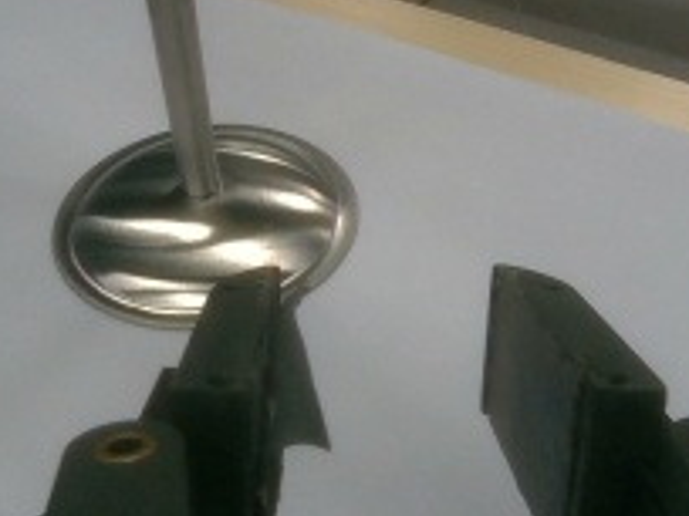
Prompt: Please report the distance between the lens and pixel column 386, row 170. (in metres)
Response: roughly 0.392 metres

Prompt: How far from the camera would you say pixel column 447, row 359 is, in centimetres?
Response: roughly 30.5 centimetres

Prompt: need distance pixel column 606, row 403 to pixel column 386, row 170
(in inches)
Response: roughly 12.8 inches

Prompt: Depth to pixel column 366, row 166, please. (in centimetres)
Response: roughly 39.5 centimetres

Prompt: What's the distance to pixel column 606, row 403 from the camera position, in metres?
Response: roughly 0.073 metres

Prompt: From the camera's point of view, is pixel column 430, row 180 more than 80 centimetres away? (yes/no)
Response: no

